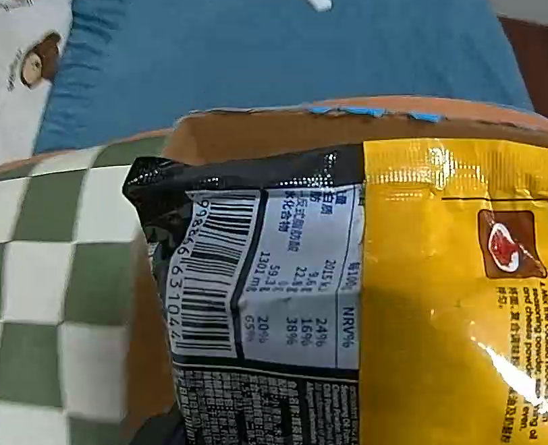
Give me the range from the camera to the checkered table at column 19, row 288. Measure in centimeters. 31.5cm
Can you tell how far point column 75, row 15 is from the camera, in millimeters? 916mm
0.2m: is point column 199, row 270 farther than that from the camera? No
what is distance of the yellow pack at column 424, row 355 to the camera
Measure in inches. 2.6in
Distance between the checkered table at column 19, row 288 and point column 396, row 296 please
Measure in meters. 0.351m
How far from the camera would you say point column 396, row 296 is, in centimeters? 6.9cm
